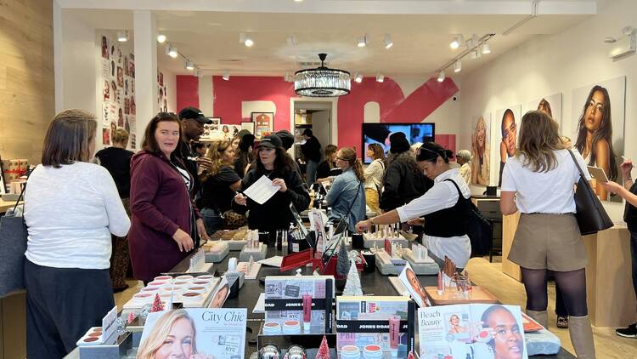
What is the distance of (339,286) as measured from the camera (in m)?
2.00

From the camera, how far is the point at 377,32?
5.39 metres

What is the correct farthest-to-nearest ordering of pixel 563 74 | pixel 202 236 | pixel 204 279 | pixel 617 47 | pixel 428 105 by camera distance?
pixel 428 105
pixel 563 74
pixel 617 47
pixel 202 236
pixel 204 279

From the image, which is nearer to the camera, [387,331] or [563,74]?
[387,331]

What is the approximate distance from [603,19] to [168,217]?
4.46 m

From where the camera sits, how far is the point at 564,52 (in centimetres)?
550

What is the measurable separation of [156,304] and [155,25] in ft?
13.2

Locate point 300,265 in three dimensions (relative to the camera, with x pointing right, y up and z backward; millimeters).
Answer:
(-91, -430, -2410)

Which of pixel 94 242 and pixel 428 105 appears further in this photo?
pixel 428 105

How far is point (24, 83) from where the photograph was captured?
13.3 ft

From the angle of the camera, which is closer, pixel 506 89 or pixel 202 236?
pixel 202 236

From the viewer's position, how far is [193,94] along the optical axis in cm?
953

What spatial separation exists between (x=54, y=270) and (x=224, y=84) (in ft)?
25.8

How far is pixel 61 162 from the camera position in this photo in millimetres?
2045

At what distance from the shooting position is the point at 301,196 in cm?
344

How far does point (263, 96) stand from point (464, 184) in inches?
286

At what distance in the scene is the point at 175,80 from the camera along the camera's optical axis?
9477mm

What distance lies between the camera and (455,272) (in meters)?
1.84

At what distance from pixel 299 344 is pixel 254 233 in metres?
1.48

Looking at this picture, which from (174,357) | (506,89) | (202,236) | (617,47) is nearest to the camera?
(174,357)

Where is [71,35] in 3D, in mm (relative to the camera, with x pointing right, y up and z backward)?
(-2441, 1424, -4785)

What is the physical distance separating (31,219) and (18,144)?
2.27 metres

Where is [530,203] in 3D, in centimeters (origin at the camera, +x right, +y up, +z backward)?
(111, -13, -254)
